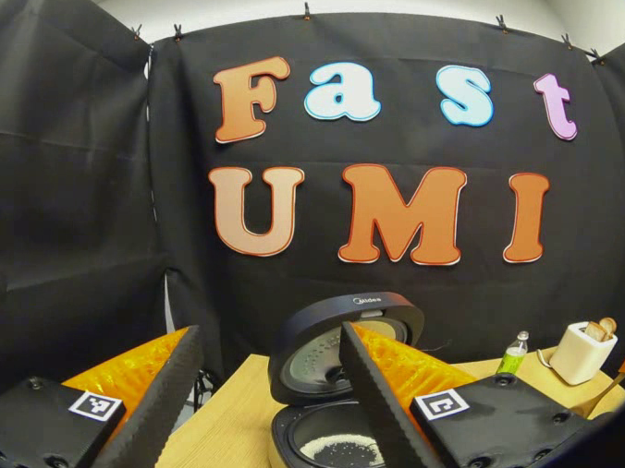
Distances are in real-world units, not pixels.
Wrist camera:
[INFO] distance the spot at (154, 193) to the spot at (175, 269): 0.347m
[INFO] distant one of the spot at (519, 188), the spot at (175, 269): The spot at (175, 269)
[INFO] camera proximity the spot at (154, 193) vs the spot at (469, 81): The spot at (469, 81)
